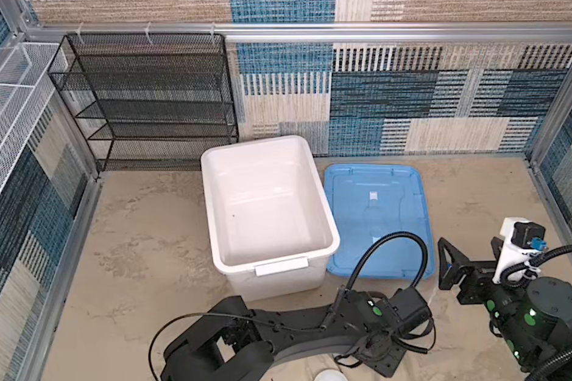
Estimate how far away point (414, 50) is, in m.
1.05
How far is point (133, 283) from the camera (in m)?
1.01
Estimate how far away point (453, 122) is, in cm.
121.1
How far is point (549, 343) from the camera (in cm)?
54.5
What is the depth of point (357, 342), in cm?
61.8
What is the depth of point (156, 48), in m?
1.02
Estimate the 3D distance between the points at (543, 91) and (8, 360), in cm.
132.1
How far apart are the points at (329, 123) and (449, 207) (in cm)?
37.1
